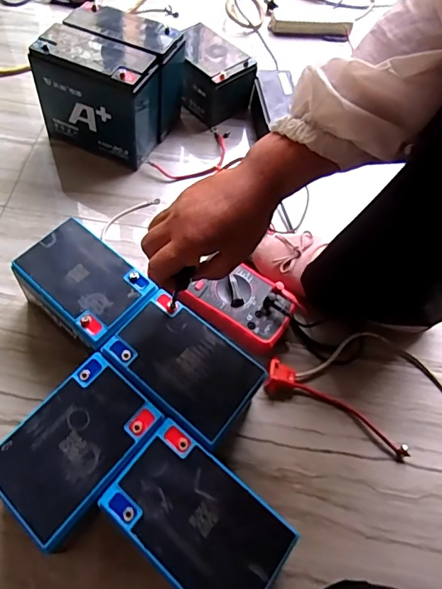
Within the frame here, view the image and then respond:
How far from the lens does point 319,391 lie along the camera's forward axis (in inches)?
23.24

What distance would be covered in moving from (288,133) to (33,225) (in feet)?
1.417

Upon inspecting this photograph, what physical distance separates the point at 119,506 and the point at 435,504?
349 mm

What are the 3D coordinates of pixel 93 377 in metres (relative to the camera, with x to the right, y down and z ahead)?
(-0.131, 0.082, 0.460)

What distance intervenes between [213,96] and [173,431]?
20.42 inches

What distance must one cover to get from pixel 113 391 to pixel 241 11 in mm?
896

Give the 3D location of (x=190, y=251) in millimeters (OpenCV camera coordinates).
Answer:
(-28, -39, 391)

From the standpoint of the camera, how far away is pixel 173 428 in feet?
1.480

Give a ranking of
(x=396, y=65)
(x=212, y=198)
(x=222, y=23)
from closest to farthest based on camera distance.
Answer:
(x=396, y=65) < (x=212, y=198) < (x=222, y=23)

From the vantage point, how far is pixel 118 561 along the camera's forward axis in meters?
0.486

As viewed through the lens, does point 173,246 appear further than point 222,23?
No

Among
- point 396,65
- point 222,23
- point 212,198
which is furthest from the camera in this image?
point 222,23

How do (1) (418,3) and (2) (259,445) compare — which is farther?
(2) (259,445)

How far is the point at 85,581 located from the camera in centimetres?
47.2

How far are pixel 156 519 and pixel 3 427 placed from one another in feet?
0.729

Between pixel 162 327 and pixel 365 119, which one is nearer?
pixel 365 119

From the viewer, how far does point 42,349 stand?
56.3cm

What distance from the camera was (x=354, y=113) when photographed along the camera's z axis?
34.5 cm

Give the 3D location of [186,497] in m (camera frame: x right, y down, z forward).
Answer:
(-0.034, 0.177, 0.425)

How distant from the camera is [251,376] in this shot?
19.09 inches

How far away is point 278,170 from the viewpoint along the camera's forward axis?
1.241 feet

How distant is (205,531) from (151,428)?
0.096m

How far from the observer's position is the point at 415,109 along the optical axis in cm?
35.6
